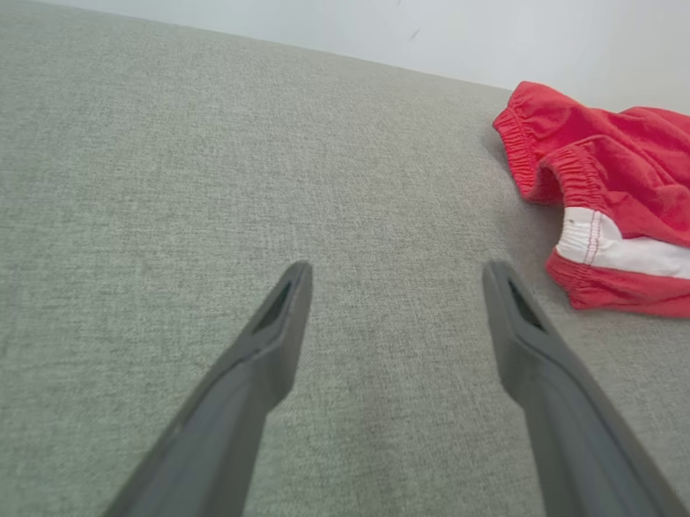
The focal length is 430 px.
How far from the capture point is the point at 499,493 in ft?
0.459

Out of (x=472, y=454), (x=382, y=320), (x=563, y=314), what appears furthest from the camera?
(x=563, y=314)

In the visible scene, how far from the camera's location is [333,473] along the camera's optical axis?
13.2cm

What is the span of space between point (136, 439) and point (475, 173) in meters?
0.215

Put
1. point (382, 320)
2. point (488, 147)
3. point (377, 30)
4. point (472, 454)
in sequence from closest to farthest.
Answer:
point (472, 454)
point (382, 320)
point (488, 147)
point (377, 30)

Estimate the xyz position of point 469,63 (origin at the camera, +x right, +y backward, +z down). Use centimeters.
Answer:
(18.0, -60.4, -28.5)

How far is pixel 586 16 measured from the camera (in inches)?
23.02

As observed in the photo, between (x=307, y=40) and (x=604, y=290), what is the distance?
1.592 ft

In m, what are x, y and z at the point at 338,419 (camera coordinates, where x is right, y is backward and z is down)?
(-0.002, -0.142, 0.051)

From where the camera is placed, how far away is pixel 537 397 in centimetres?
7.1

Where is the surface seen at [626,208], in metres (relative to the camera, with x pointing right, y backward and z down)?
(0.132, -0.190, -0.023)

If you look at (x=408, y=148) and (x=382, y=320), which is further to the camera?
(x=408, y=148)

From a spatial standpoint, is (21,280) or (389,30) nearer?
(21,280)

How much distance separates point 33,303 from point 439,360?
0.445 feet

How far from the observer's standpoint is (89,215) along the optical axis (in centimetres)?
16.8

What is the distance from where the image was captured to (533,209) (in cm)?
24.5

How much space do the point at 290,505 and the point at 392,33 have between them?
0.572 m

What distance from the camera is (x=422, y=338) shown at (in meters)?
0.168

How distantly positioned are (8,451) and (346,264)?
11.7cm

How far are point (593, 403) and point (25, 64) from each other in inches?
11.47

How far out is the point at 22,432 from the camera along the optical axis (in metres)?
0.120

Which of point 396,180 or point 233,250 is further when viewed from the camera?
point 396,180

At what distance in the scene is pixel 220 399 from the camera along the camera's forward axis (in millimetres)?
73
